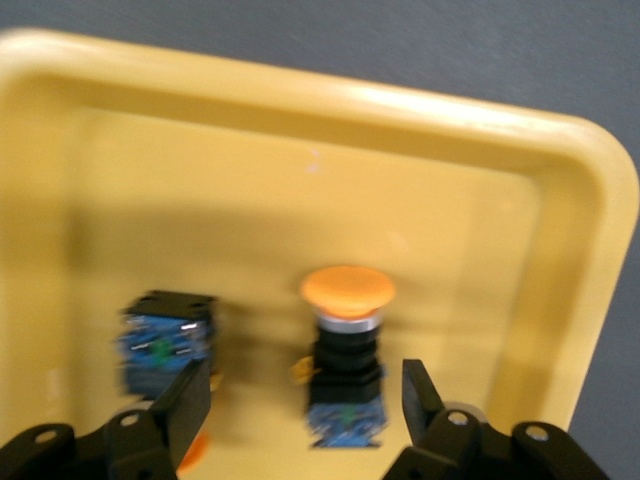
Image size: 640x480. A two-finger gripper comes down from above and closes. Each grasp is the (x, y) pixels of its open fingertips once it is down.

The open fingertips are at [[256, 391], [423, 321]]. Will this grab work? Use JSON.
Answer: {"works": true}

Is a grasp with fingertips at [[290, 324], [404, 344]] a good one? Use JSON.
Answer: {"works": true}

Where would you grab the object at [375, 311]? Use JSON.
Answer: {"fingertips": [[284, 340], [402, 351]]}

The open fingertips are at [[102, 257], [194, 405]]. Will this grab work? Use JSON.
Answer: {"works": true}

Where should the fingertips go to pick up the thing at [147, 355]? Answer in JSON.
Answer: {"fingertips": [[133, 281], [211, 367]]}

